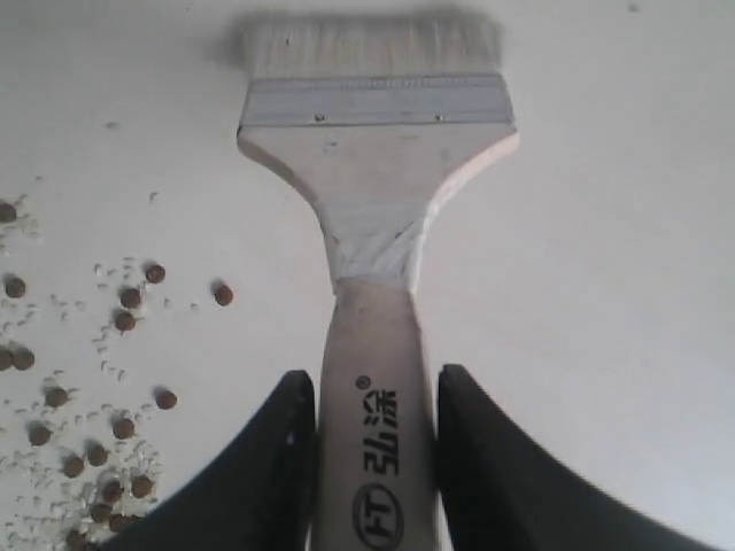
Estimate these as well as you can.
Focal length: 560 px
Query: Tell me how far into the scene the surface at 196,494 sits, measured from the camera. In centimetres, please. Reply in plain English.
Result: From where the picture was taken, the surface at 196,494 is about 7.5 centimetres away.
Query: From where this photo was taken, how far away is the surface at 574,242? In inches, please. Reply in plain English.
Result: The surface at 574,242 sits 9.4 inches from the camera.
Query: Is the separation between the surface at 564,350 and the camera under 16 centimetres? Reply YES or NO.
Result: NO.
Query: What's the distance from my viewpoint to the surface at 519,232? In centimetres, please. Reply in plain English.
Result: The estimated depth of the surface at 519,232 from the camera is 23.8 centimetres.
